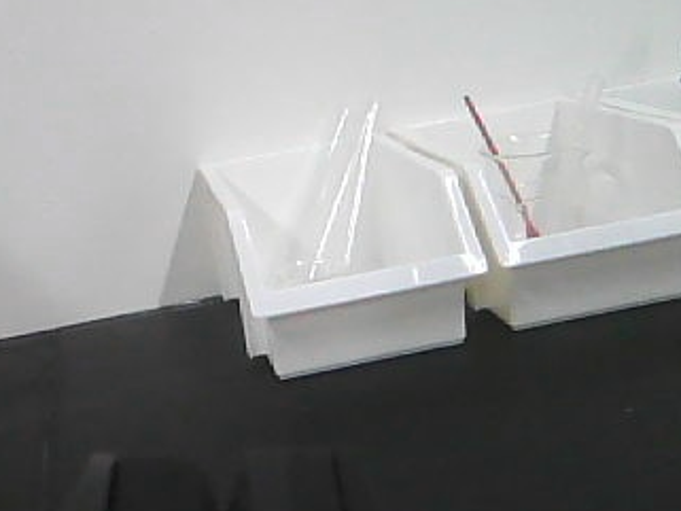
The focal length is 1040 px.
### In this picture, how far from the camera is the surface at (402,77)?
86.5 centimeters

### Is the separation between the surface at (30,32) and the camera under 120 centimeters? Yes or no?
yes

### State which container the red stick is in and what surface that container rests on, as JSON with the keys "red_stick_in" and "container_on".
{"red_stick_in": "white bin", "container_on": "black surface"}

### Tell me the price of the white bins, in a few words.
Can't tell from the photo.

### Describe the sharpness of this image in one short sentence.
The image is somewhat soft and grainy, with little fine detail.

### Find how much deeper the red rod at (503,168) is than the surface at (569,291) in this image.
16.2 centimeters

